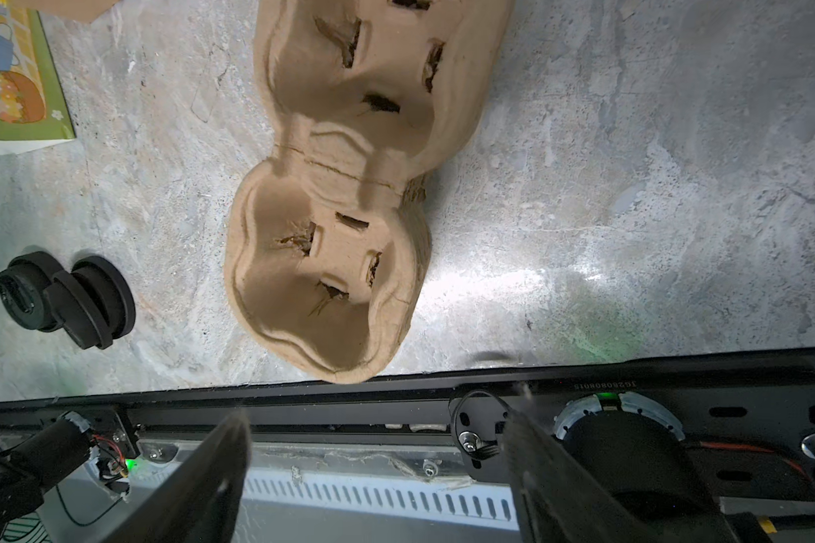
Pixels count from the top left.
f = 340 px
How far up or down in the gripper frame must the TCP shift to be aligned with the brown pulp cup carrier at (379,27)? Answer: Up by 10.2 cm
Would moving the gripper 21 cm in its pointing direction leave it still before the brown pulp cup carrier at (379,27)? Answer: No
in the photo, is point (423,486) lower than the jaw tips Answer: Yes
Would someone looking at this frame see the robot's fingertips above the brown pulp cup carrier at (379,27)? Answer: No
